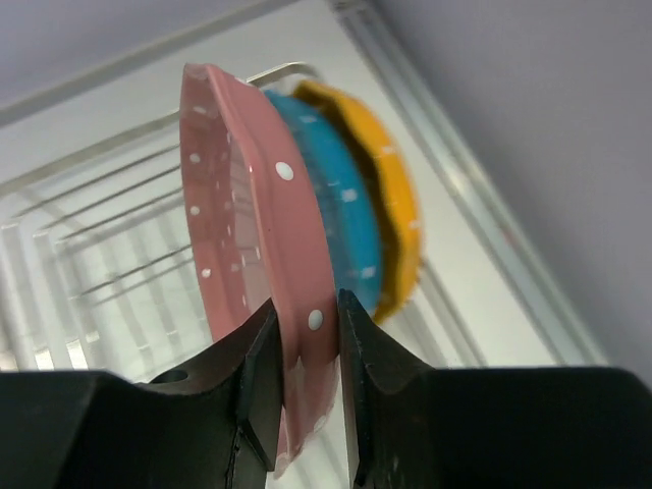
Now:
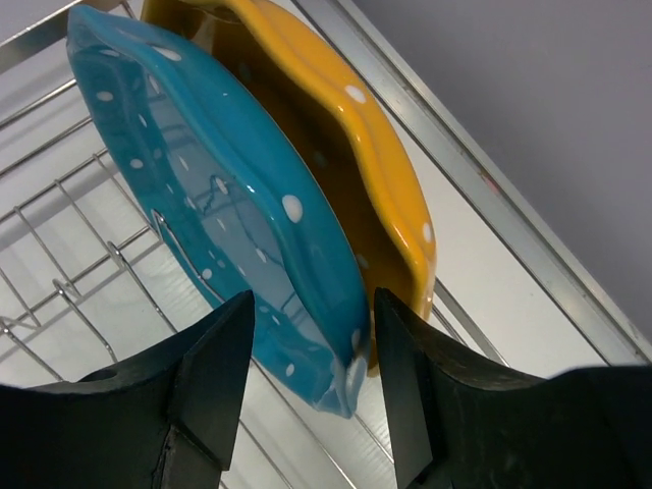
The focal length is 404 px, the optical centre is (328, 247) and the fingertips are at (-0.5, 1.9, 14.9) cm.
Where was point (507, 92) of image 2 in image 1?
[529, 172]
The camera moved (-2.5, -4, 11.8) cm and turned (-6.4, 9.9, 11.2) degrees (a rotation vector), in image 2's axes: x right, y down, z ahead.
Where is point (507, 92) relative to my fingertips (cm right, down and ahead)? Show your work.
In image 1: (529, 172)
Lens distortion: small
Without the rotation = (529, 172) rotated by (6.4, -9.9, -11.2) degrees = (432, 101)
Disparity in x = 432 - 507 = -75 px
Pixels from centre = 432 - 328 = 104 px
Depth = (focal length * move right - pixels from centre * move ahead) / disparity = (404 * (-2.5) - 104 * 11.8) / (-75) = (-1010 - 1227.2) / (-75) = -2237.2 / (-75) = 29.8 cm
Right of the camera ≈ 13.5 cm
Down from the camera ≈ -11.6 cm
From the fingertips = (right, down, depth) - fingertips = (13.5, -11.6, 29.8) - (-0.5, 1.9, 14.9) = (14.0, -13.5, 14.9) cm
If I closed now, would that point be between the fingertips? no
